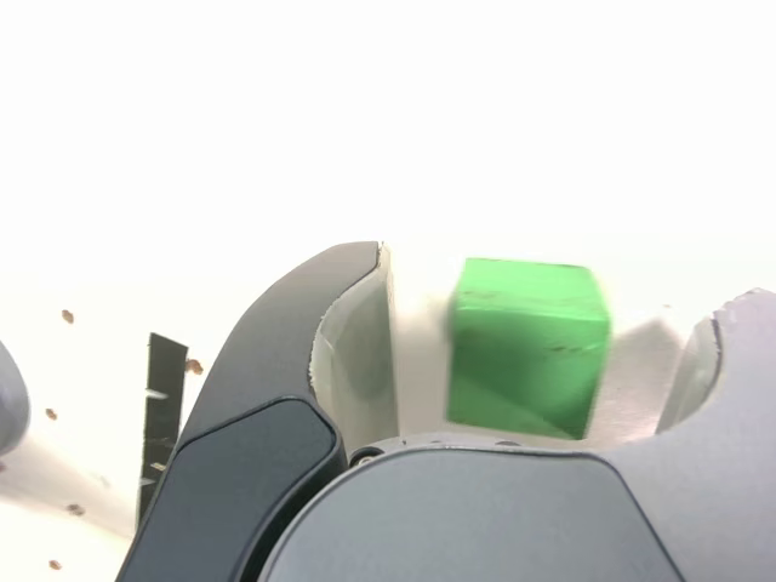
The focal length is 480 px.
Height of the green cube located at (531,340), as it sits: 4.1 centimeters
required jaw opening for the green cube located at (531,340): 3.9 centimeters
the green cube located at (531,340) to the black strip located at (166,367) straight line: 16.6 centimeters
